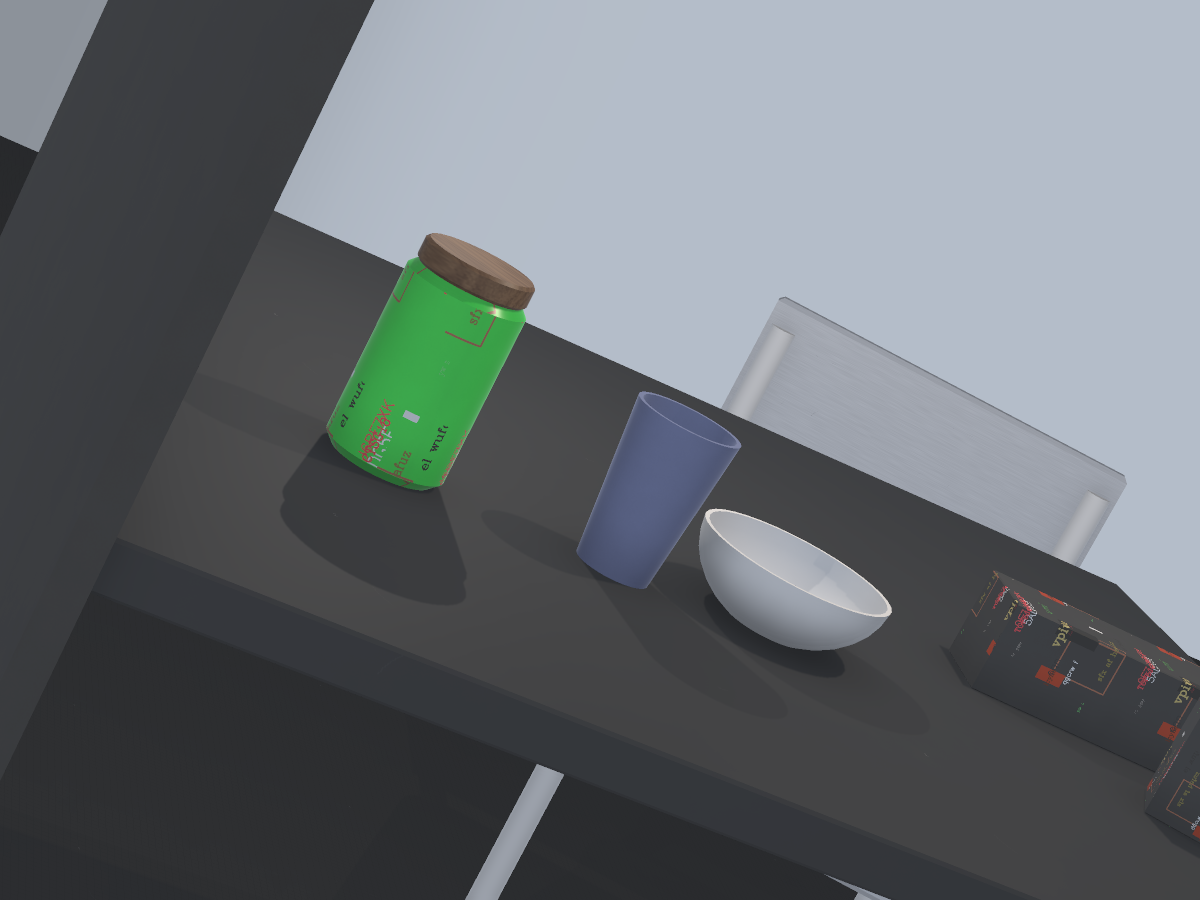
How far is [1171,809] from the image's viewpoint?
1.663m

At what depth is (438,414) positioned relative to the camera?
1523mm

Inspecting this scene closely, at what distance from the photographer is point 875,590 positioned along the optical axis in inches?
65.59

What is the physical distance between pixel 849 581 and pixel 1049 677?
0.169 meters

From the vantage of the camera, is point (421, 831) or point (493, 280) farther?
point (421, 831)

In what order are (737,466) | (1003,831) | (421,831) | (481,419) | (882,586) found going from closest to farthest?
(1003,831) → (481,419) → (882,586) → (737,466) → (421,831)

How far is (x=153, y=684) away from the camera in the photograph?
10.982ft

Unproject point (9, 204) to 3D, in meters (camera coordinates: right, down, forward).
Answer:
(-1.172, -0.487, 5.254)

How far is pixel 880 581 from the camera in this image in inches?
75.36

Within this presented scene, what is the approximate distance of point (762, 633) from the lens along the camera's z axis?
1612 millimetres

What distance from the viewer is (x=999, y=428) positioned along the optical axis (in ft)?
9.286

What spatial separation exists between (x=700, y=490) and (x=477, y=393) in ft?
0.475

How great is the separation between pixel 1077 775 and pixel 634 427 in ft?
1.227

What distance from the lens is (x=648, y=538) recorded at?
1.564 m

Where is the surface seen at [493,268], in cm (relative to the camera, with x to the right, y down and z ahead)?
(-6.2, -10.5, 152.9)

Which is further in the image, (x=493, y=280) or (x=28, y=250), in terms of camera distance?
(x=28, y=250)

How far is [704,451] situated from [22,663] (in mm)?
468

